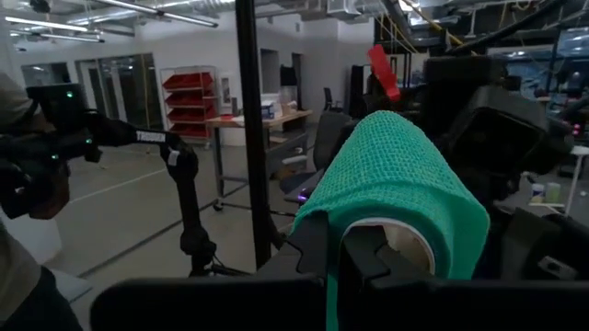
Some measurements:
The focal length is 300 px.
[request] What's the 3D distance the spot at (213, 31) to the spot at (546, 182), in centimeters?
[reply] 531.7 centimeters
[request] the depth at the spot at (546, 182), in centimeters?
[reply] 339.4 centimeters
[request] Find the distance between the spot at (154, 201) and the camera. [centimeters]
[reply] 347.6 centimeters
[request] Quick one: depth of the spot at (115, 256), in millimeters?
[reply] 2410 millimeters
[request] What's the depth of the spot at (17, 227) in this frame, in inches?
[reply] 86.7 inches
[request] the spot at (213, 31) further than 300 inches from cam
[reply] nope
